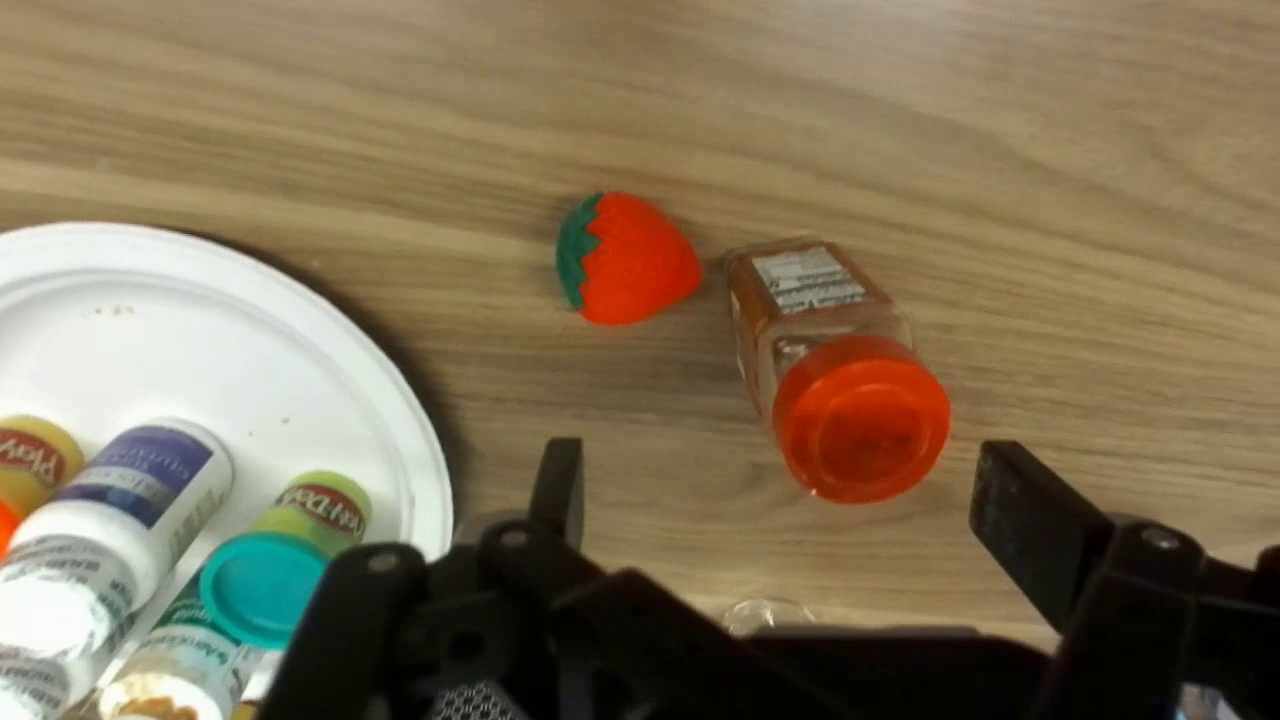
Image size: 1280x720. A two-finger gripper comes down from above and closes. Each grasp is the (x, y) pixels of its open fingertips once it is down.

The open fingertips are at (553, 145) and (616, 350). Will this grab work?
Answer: Yes

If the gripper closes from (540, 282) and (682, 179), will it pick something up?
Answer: Yes

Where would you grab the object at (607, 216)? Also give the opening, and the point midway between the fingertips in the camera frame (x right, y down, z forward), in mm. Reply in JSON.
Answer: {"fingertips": [[574, 351], [678, 144]], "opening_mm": 85, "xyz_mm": [-7, -40, 264]}

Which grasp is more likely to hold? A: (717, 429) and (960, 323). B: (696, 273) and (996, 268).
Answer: A

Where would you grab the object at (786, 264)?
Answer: [[723, 405], [948, 363]]

